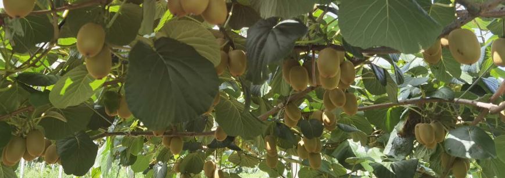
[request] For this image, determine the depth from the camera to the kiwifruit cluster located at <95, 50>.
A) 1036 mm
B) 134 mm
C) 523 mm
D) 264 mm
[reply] A
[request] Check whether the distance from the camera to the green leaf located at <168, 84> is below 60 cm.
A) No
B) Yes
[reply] A
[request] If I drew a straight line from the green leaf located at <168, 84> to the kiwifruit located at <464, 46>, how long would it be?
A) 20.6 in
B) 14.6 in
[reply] A
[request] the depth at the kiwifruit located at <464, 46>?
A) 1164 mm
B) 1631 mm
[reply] A
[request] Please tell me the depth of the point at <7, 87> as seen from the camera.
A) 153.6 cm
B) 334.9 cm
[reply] A
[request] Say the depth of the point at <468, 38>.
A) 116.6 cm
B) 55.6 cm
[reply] A
